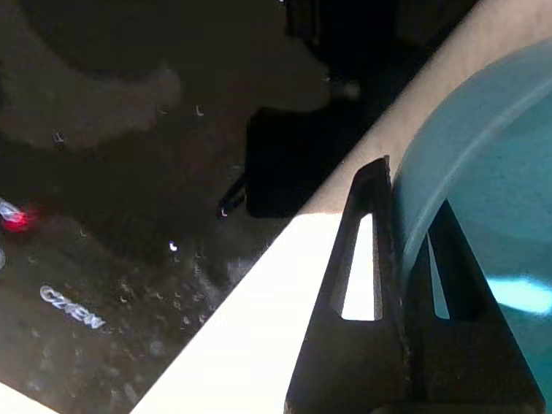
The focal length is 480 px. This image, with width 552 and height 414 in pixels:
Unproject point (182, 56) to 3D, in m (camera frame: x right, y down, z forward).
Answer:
(-0.025, -0.042, 0.136)

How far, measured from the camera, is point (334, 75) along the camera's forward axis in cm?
13.3

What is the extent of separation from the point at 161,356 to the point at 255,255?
5.4 cm

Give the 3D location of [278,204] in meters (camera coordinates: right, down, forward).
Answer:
(0.001, -0.001, 0.151)

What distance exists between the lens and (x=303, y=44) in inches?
5.16

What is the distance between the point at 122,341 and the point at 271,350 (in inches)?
2.07

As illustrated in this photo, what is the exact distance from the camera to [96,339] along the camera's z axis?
178 millimetres

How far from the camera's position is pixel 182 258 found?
0.161 meters

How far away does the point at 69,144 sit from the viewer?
0.150 m

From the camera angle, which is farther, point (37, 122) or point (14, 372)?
point (14, 372)

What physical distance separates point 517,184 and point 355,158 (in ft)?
0.171

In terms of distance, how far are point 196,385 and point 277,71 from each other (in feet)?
0.402

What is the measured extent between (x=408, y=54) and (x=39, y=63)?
0.337 feet

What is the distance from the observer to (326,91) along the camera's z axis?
135mm

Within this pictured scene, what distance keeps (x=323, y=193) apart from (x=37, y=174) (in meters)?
0.087

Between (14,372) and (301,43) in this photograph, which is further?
(14,372)

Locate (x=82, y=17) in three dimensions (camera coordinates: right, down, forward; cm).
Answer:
(-5.1, -5.1, 13.5)

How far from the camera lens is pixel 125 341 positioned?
17.7 centimetres

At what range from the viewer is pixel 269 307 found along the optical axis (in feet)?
0.559

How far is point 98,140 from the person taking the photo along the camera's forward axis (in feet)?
0.487

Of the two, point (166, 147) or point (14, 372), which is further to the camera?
point (14, 372)
